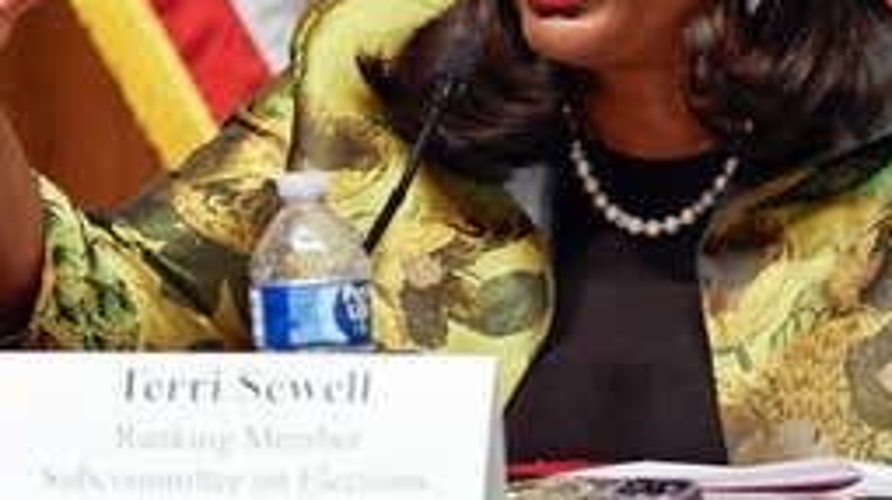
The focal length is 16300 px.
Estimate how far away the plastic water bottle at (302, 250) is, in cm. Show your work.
Edges: (310, 169), (310, 351)
Actual span: about 10.2 cm
Apparent span = 351 - 169 = 182 px
Distance = focal length * actual span / apparent span = 16300 * 10.2 / 182 = 913.5 cm
